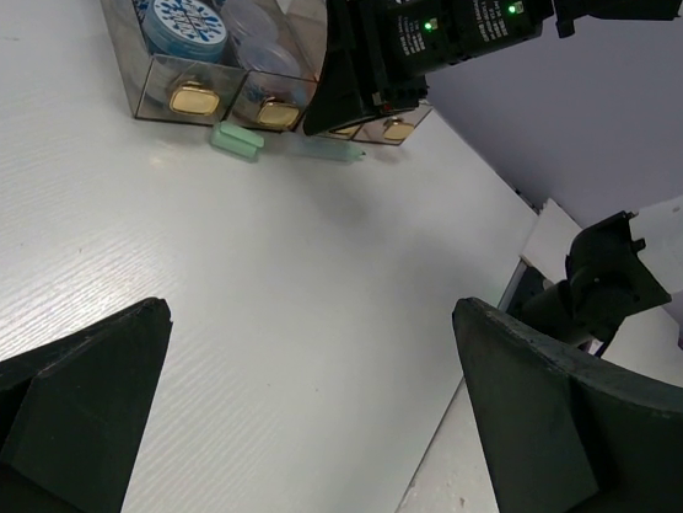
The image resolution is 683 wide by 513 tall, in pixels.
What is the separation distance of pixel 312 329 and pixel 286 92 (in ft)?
0.723

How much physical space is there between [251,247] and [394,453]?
7.43 inches

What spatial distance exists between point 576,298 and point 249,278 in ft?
0.955

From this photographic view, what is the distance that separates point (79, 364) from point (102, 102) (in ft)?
1.134

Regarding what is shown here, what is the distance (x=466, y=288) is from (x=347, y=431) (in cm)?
22.7

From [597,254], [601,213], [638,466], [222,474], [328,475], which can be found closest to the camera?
[638,466]

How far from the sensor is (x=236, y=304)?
34.6cm

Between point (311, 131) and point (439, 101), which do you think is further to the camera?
point (439, 101)

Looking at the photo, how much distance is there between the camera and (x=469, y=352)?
137 millimetres

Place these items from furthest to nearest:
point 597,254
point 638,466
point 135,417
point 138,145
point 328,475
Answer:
point 597,254
point 138,145
point 328,475
point 135,417
point 638,466

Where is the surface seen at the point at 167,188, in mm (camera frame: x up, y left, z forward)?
(52, 135, 368)

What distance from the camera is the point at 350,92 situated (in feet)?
1.262

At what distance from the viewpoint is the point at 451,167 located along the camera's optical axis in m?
0.632

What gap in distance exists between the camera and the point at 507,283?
555mm

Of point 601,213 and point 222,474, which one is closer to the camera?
point 222,474

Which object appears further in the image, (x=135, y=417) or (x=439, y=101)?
(x=439, y=101)

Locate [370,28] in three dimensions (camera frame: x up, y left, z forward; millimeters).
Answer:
(169, -21, 356)

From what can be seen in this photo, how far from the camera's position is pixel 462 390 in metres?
0.422

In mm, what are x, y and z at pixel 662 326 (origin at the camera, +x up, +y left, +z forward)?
(-102, -467, 705)

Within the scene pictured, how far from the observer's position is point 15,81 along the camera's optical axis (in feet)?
1.132

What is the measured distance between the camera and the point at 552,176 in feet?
2.371

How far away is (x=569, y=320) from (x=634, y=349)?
0.235 m

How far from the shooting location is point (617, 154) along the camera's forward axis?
66.5 cm
